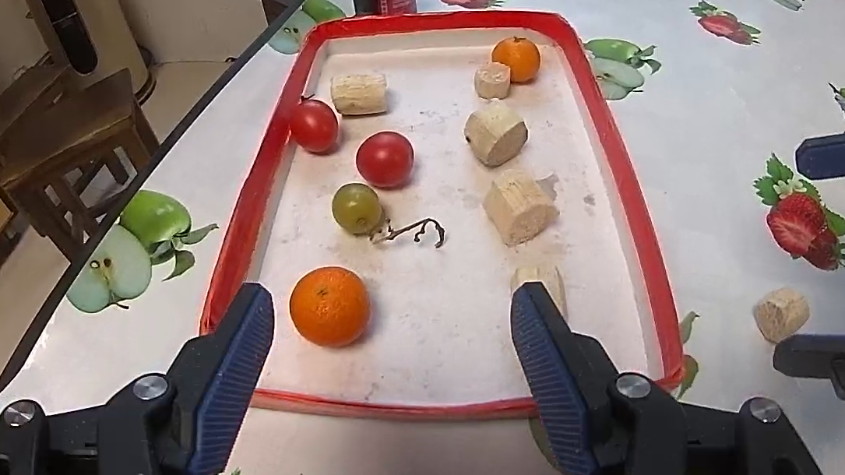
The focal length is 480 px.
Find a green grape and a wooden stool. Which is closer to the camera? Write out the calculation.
Green grape: at (357, 207), depth ≈ 24.7 cm
Wooden stool: at (79, 133), depth ≈ 91.8 cm
Compare the depths: 24.7 < 91.8
Closer to the camera: green grape
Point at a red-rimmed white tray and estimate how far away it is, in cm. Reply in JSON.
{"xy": [434, 351], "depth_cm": 20.6}
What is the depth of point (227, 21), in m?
1.831
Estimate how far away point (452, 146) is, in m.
0.301
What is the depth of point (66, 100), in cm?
107.2
